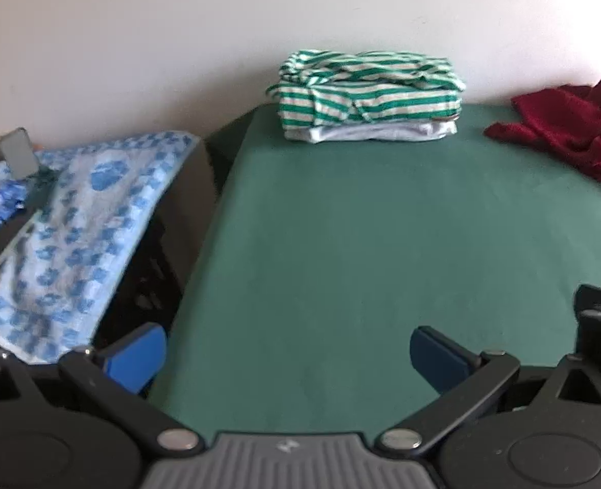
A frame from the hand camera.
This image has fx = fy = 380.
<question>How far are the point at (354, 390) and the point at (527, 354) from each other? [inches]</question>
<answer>6.2</answer>
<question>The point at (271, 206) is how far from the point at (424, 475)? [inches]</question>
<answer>15.8</answer>
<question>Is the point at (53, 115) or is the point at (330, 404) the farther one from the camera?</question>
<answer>point at (53, 115)</answer>
